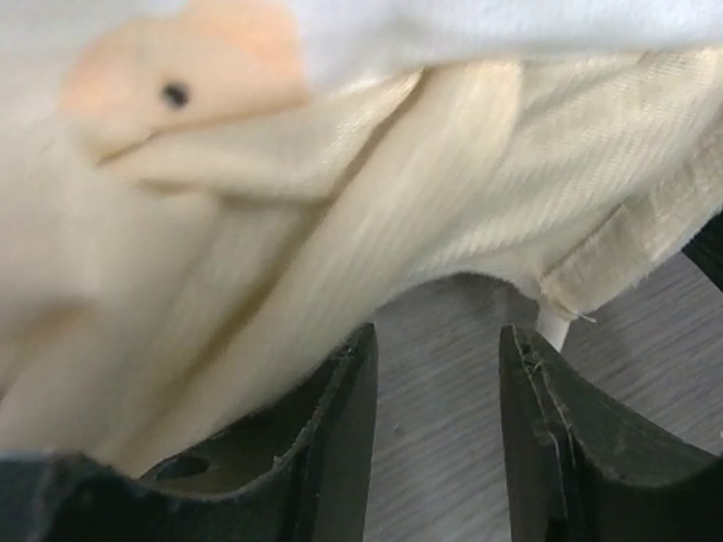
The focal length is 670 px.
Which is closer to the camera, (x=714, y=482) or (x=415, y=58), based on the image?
(x=714, y=482)

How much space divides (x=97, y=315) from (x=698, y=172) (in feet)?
0.357

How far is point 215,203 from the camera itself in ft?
0.296

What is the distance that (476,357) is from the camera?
228 millimetres

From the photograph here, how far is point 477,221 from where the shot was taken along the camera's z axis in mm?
106

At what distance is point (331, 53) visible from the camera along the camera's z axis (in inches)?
3.38

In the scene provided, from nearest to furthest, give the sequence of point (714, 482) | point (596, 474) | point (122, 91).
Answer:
point (714, 482)
point (596, 474)
point (122, 91)

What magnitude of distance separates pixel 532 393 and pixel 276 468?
43 millimetres

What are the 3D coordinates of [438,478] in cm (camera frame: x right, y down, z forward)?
(2.6, 6.7, 21.6)

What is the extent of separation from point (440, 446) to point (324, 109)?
0.507 ft

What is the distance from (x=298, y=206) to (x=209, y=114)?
16 millimetres

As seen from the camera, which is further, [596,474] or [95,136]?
[95,136]

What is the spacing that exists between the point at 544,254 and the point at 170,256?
0.072 meters

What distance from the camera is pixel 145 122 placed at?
0.086m

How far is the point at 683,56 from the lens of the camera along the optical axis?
0.335ft

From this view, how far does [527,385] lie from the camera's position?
10.5 cm

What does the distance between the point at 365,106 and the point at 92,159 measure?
34 millimetres

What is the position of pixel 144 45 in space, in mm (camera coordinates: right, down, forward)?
(-26, -27, 85)

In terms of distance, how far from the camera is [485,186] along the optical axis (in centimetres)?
9.9

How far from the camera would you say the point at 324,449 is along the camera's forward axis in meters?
0.086

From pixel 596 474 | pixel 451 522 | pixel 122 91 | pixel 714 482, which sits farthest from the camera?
pixel 451 522

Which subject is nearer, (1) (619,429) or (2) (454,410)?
(1) (619,429)

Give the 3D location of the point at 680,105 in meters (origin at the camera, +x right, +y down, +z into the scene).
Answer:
(0.053, -0.028, 0.104)
